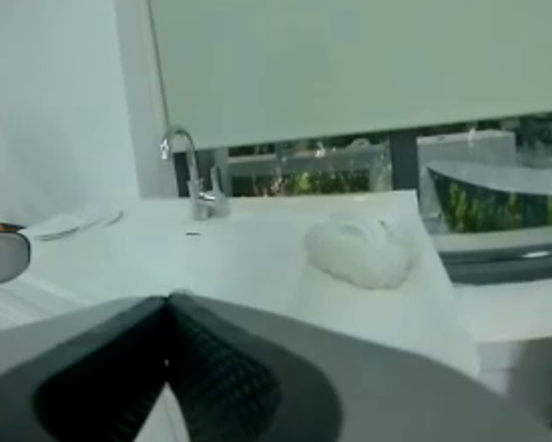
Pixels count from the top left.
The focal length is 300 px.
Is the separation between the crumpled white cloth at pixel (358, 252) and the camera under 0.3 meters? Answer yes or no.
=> No.
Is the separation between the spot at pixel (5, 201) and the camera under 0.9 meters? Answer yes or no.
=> No.
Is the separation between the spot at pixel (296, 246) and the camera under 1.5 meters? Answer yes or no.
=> Yes.
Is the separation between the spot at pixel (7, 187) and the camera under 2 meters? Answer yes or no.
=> Yes.
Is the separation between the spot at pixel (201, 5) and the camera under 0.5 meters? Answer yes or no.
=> No.
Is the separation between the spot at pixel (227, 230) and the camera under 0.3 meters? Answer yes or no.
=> No.
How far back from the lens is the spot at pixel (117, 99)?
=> 0.812 meters.
